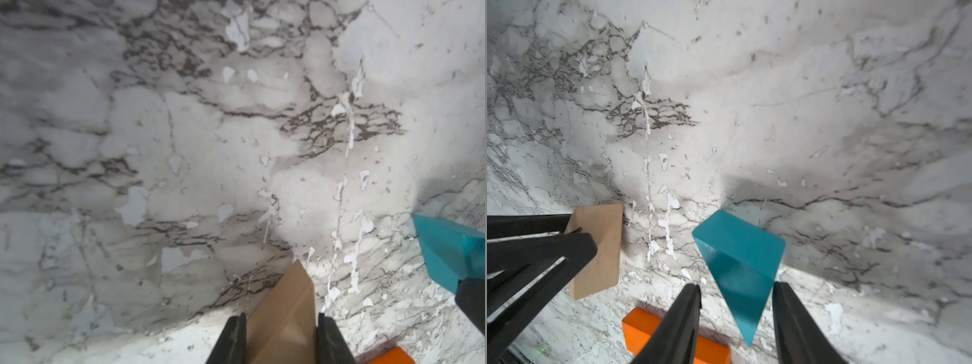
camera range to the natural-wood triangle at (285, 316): 3.2in
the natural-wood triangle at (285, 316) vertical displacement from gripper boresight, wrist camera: Up 0.6in
